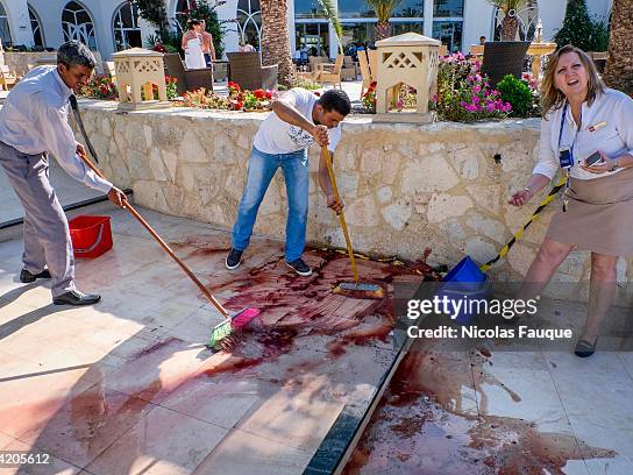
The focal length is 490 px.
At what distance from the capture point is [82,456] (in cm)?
248

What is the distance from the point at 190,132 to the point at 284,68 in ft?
12.9

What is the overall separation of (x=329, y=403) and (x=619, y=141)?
7.62 ft

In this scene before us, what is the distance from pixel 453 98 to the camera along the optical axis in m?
4.63

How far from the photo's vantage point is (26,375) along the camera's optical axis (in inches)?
122

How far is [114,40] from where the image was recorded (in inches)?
932

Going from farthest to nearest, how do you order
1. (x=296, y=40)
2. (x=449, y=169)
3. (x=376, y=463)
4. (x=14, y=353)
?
(x=296, y=40) > (x=449, y=169) > (x=14, y=353) > (x=376, y=463)

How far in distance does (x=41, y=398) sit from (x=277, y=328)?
1.51 meters

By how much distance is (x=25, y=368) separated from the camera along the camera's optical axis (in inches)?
125

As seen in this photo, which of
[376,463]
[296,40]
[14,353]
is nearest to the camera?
[376,463]

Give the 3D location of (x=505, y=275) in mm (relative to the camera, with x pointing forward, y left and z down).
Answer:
(4228, -1635, 327)

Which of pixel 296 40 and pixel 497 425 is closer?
pixel 497 425

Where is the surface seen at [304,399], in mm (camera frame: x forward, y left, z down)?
(2866, 70, 941)

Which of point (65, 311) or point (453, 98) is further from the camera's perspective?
point (453, 98)

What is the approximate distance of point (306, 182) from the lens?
14.4 feet

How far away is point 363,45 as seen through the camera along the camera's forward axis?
20.8 m

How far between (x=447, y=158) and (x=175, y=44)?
12796 millimetres

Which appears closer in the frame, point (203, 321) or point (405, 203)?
point (203, 321)

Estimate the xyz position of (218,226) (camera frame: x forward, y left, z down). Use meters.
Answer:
(5.70, 1.13, -0.13)

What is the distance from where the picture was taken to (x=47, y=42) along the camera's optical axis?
22528mm

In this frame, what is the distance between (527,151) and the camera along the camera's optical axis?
387 cm

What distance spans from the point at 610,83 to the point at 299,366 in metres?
4.66

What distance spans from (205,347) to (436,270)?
2.19m
